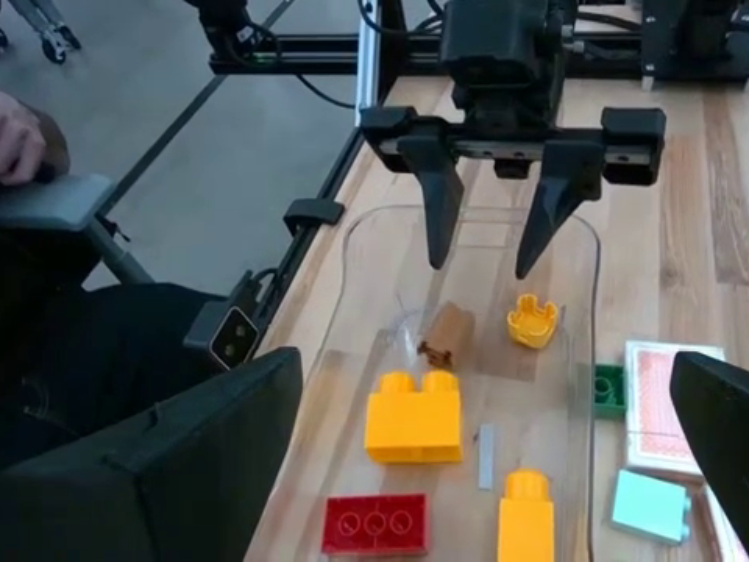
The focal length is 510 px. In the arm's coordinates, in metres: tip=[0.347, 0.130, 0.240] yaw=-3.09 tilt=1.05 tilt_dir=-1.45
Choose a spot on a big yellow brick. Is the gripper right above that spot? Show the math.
Big yellow brick: at (412, 419)
Going straight down, the gripper lands: below the image
Error right in the image ≈ -0.058 m
Error up in the image ≈ 0.090 m
Image right, in the arm's axes = (cos(yaw), sin(yaw)) = (cos(-3.09), sin(-3.09)) = (-0.999, -0.052)
Image up, in the arm's axes = (-sin(yaw), cos(yaw)) = (0.052, -0.999)
Move = error right * image right + error up * image up = -0.058 * (-0.999, -0.052) + 0.090 * (0.052, -0.999) = (0.063, -0.087) m
Target = tip + move = (0.347, 0.130) + (0.063, -0.087) = (0.410, 0.043) m
Length of the move = sqrt(0.063^2 + (-0.087)^2) = 0.107 m
Lined up (within 0.02 m)? 0.107 >= 0.02, so no
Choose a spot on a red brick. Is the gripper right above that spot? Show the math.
Red brick: at (375, 523)
Going straight down, the gripper lands: below the image
Error right in the image ≈ -0.083 m
Error up in the image ≈ 0.029 m
Image right, in the arm's axes = (cos(yaw), sin(yaw)) = (cos(-3.09), sin(-3.09)) = (-0.999, -0.052)
Image up, in the arm's axes = (-sin(yaw), cos(yaw)) = (0.052, -0.999)
Move = error right * image right + error up * image up = -0.083 * (-0.999, -0.052) + 0.029 * (0.052, -0.999) = (0.084, -0.025) m
Target = tip + move = (0.347, 0.130) + (0.084, -0.025) = (0.431, 0.105) m
Length of the move = sqrt(0.084^2 + (-0.025)^2) = 0.088 m
Lined up (within 0.02 m)? 0.088 >= 0.02, so no
